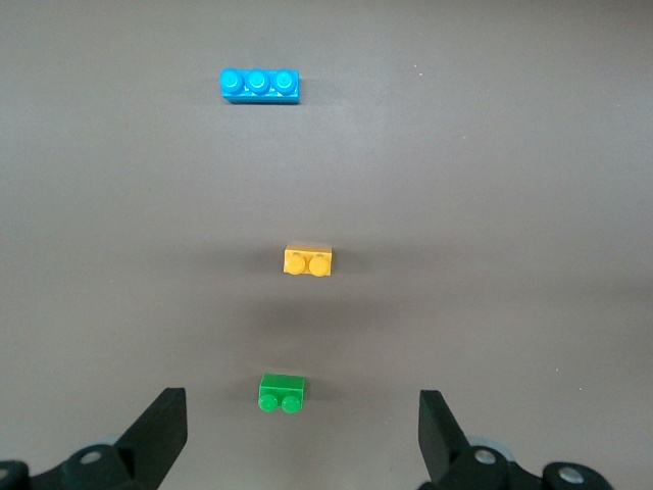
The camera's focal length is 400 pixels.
Prompt: Give the depth of the spot at pixel (214, 70) relative to the camera. Answer in a sentence.
Response: It's 509 millimetres away.

Prompt: What depth does the camera see the yellow block seen at (308, 261) at? Answer in a sentence.
Response: It's roughly 523 millimetres from the lens.

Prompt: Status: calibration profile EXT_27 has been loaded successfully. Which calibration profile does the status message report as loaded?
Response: The loaded calibration profile is EXT_27.

Prompt: Camera distance of the blue three-stud brick seen at (260, 84)? Answer in a sentence.
Response: The camera is 475 millimetres from the blue three-stud brick seen at (260, 84).

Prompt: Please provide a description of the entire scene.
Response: Three toy bricks, coloured blue, yellow and green, are spaced apart on a plain grey surface. The blue brick lies farthest up the image, the yellow one is near the middle, and the green one is lowest. Two black gripper fingers extend into view from the lower left and lower right.

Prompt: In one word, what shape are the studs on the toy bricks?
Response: Round

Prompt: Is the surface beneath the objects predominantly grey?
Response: Yes, it is.

